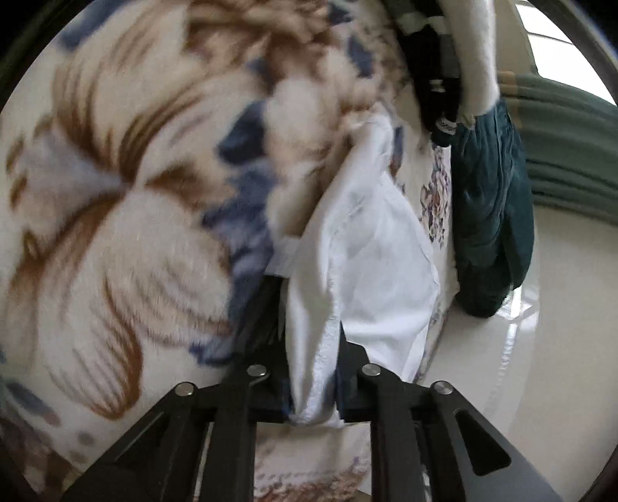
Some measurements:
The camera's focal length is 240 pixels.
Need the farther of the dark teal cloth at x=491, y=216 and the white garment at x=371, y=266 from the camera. dark teal cloth
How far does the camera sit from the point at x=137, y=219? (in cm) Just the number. 6.9
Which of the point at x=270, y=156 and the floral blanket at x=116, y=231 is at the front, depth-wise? floral blanket at x=116, y=231
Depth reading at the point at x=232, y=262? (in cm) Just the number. 10.6
